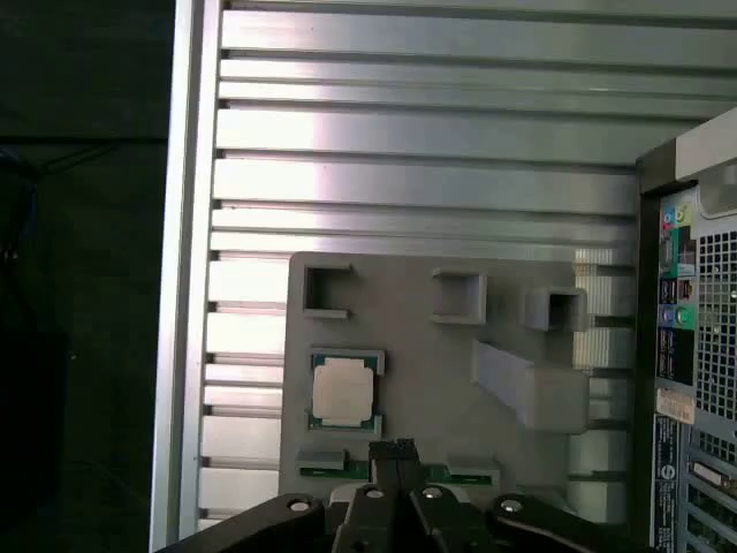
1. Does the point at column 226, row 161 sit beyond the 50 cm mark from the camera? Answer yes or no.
No
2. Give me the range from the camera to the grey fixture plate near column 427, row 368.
13.6 in
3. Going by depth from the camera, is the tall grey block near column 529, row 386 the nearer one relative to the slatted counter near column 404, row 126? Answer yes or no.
Yes
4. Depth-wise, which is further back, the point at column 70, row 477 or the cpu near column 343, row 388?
The point at column 70, row 477
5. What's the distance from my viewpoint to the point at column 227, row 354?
14.0 in
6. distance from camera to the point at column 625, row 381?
13.8 in
